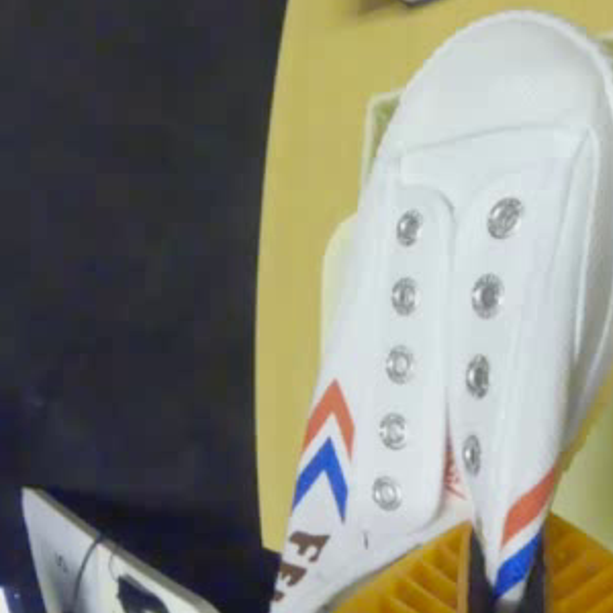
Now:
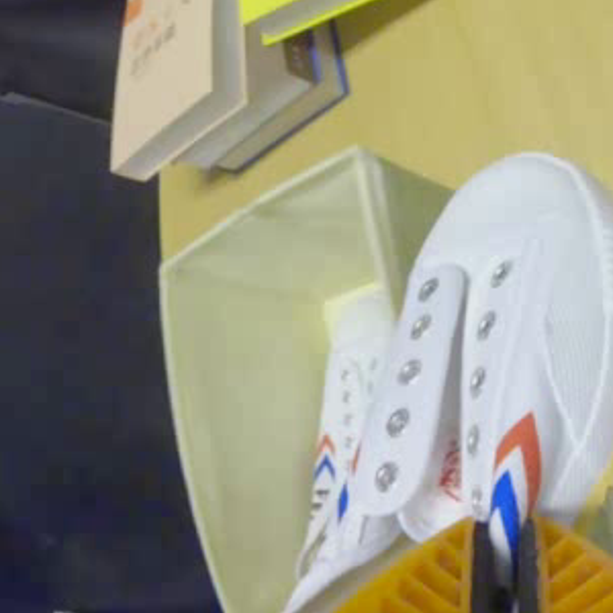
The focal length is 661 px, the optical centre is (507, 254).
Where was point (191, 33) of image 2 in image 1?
out of view
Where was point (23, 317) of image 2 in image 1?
[67, 141]
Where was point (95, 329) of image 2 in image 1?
[148, 167]
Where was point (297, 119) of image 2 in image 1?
out of view
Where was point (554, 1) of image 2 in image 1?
out of view
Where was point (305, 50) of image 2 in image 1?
out of view
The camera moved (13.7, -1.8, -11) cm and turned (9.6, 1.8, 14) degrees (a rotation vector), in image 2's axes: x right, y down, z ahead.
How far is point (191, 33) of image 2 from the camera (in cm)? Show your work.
Match in image 1: out of view, so can't triangulate
Depth ≈ 49.6 cm
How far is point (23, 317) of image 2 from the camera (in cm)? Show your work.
Match in image 1: (67, 141)
Lens distortion: too large to triangulate
Depth ≈ 76.5 cm
